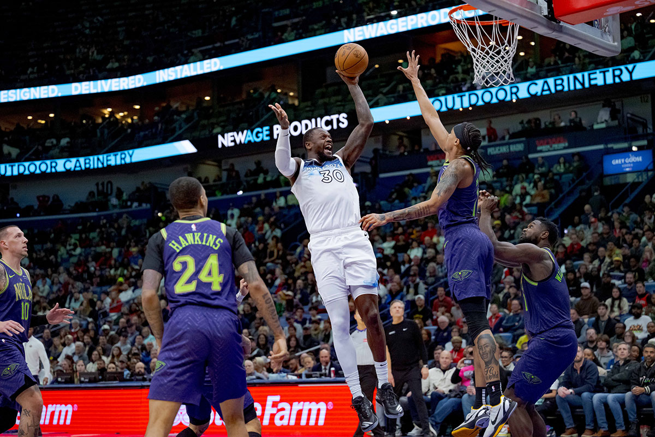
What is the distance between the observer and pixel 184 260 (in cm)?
503

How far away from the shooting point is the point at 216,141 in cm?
2752

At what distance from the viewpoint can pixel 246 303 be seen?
18.0 meters

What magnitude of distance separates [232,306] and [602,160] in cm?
1836

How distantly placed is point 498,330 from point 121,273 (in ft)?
51.7

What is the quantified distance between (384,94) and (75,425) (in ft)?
50.8

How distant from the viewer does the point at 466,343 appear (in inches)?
527

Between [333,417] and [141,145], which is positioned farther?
[141,145]

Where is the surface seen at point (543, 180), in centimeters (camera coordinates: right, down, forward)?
(636, -112, 2006)

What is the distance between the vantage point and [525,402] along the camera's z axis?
6.73 metres

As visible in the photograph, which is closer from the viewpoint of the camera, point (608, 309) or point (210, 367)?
point (210, 367)

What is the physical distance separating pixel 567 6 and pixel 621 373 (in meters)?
5.80

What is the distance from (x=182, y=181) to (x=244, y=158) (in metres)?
26.8

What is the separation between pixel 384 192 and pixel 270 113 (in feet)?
18.0

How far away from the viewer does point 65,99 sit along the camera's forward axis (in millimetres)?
32969

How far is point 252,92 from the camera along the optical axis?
29.2 metres

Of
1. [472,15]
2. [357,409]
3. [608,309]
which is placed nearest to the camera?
[357,409]

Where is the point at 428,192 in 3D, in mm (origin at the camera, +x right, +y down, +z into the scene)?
(3256, -856, 22031)

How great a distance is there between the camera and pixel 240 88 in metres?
34.0

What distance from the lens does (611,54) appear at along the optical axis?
8828 millimetres

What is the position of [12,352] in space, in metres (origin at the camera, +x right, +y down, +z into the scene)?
(-3.32, 1.41, 7.18)

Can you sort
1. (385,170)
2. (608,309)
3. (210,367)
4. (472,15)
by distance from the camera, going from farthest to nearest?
(385,170) > (608,309) > (472,15) > (210,367)

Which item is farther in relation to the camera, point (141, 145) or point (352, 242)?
point (141, 145)
